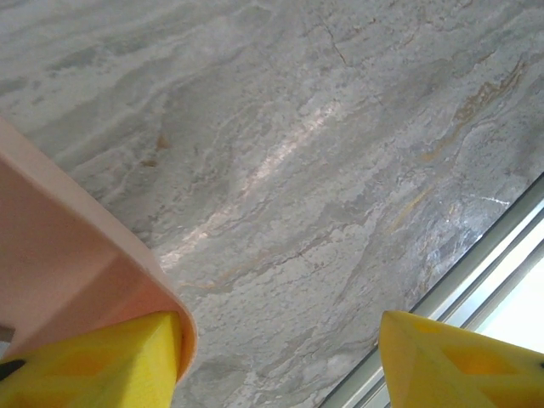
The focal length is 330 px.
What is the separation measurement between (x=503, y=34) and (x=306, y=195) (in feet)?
0.413

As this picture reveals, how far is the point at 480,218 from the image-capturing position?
20.2 cm

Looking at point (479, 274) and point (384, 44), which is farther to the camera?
point (479, 274)

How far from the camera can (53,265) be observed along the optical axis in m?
0.100

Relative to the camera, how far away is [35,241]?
0.096 meters

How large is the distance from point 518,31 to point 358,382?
0.210 m

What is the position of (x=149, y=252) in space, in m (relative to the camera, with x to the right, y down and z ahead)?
(-0.045, 0.017, 0.119)

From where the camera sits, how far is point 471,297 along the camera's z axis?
22.9 cm

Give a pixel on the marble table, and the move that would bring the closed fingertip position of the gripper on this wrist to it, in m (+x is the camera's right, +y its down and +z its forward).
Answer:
(323,153), offset (0.018, -0.056, 0.045)

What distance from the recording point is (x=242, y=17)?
0.108m

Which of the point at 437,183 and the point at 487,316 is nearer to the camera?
the point at 437,183

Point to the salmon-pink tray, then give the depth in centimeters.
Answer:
[59, 255], 10.0 centimeters

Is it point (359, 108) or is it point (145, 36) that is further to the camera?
point (359, 108)

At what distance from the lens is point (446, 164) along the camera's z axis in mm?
173

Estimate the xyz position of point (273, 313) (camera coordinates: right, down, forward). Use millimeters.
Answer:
(-1, 51, 156)

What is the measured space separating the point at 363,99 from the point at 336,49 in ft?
0.077

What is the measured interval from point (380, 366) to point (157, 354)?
170mm

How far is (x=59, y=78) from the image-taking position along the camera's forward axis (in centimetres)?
9.3

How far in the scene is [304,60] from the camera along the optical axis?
0.121 metres
